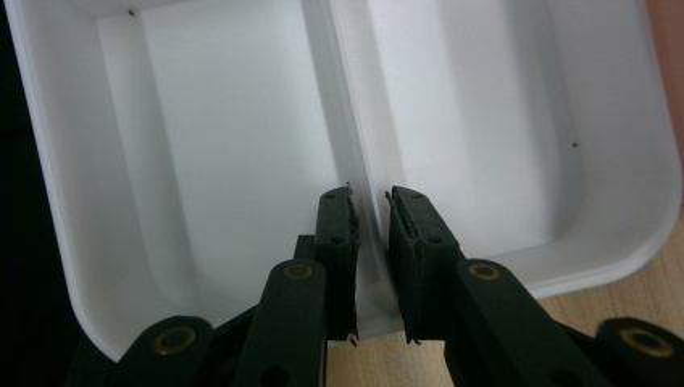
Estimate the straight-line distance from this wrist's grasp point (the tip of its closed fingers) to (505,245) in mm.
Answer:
80

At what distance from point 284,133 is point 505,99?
0.327ft

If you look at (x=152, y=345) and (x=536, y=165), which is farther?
(x=536, y=165)

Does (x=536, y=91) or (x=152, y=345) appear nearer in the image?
(x=152, y=345)

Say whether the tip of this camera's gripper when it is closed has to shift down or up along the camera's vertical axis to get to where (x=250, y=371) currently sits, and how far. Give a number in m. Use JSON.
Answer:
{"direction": "down", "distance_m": 0.018}

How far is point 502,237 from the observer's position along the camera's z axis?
0.157 metres

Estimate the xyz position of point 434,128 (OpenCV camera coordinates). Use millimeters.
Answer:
(42, -29, 156)

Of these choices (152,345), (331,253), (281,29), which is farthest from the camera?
(281,29)

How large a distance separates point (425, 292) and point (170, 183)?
0.130m

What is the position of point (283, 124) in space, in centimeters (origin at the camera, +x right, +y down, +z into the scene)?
(-2.6, -3.1, 15.7)

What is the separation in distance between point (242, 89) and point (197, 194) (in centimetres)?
5.2

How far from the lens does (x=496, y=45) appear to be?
0.154 metres

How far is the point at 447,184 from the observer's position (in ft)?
0.516

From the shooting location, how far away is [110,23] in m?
0.153

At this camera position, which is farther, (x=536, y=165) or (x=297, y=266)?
(x=536, y=165)

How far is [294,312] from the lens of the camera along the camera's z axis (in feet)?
0.196

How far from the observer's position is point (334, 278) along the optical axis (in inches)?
3.04

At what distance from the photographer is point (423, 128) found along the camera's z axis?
15.6cm

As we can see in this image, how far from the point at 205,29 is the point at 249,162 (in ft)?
0.200

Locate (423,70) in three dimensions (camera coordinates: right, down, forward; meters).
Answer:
(0.036, -0.054, 0.154)

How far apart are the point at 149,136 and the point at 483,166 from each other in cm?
15.0

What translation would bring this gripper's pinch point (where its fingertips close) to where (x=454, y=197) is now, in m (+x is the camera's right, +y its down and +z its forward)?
(0.042, -0.005, 0.045)

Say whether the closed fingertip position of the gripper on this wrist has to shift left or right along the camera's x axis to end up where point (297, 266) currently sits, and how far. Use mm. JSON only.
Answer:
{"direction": "left", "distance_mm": 18}

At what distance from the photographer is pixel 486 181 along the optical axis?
6.19 inches

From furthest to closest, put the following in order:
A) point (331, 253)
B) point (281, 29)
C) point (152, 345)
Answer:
1. point (281, 29)
2. point (331, 253)
3. point (152, 345)

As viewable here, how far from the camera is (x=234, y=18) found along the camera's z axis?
15.3 cm
